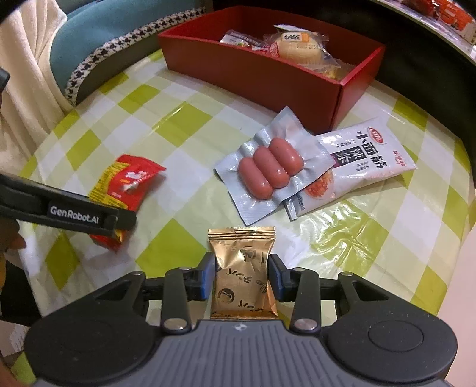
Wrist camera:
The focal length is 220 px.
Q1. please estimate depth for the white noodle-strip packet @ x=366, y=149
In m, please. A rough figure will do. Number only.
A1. 0.18

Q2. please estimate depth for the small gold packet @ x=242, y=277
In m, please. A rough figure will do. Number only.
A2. 0.14

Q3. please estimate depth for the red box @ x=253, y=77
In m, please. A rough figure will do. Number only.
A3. 0.21

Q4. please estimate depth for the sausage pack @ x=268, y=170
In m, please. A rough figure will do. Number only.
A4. 0.18

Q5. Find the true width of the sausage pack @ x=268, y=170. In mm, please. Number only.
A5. 90

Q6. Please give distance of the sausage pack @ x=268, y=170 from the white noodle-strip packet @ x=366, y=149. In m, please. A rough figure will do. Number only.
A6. 0.10

